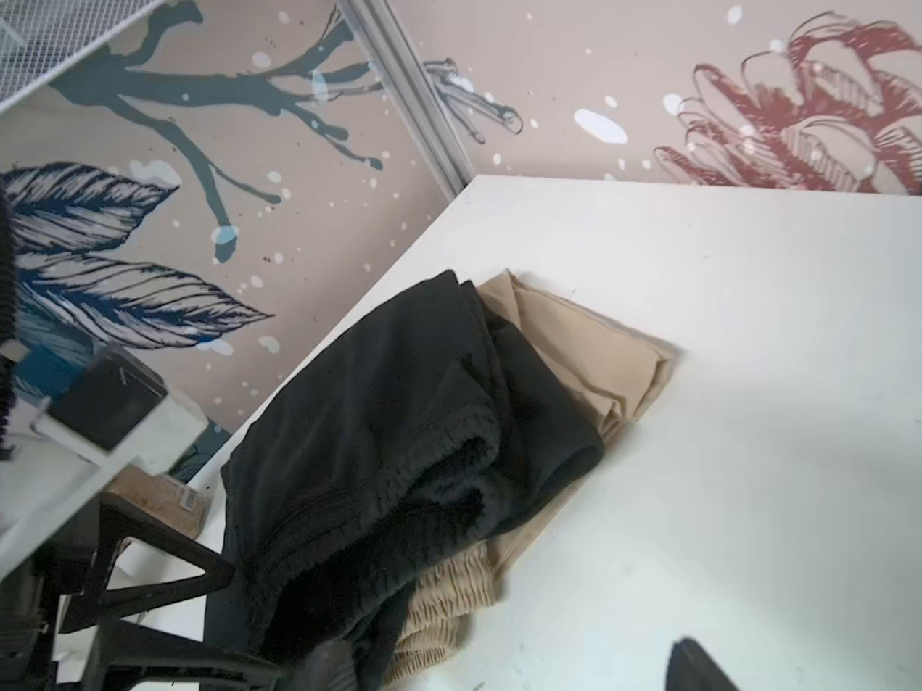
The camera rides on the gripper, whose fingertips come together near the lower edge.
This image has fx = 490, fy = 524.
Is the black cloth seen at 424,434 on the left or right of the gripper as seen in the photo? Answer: Left.
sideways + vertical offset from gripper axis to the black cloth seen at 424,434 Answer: 5.0 cm left / 7.4 cm down.
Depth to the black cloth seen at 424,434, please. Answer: 30.0 cm.
